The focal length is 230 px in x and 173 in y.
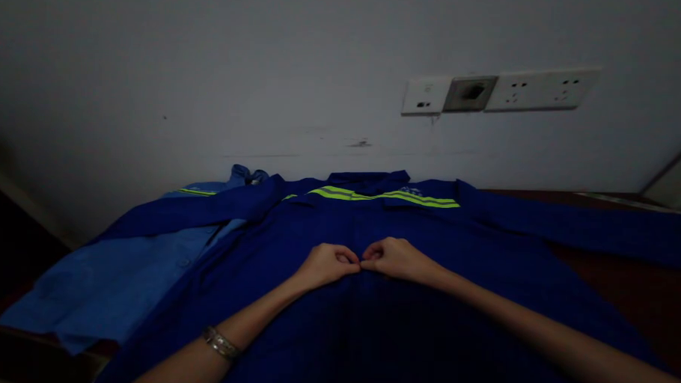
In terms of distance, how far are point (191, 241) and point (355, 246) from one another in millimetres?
313

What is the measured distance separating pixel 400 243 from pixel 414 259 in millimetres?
34

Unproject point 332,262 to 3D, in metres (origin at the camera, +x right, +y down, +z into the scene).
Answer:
(-0.014, 0.139, 0.342)

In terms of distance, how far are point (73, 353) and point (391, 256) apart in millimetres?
441

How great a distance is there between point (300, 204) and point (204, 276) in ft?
0.94

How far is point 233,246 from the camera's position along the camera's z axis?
15.42 inches

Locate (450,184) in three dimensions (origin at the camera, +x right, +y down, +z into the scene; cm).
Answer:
(28.2, -2.1, 67.4)

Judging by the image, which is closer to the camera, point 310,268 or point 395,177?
point 310,268

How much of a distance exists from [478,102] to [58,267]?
949 millimetres

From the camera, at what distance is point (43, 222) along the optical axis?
937 millimetres

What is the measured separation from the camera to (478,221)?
52.4 centimetres

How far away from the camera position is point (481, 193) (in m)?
0.65

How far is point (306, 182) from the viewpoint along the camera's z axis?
709mm

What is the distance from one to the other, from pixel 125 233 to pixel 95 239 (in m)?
0.07

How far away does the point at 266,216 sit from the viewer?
0.49 metres

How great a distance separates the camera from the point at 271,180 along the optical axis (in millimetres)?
657

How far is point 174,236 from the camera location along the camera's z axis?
1.374ft

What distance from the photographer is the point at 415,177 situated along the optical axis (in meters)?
0.69

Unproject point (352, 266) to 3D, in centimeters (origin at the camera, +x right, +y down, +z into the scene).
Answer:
(1.6, 15.1, 35.5)
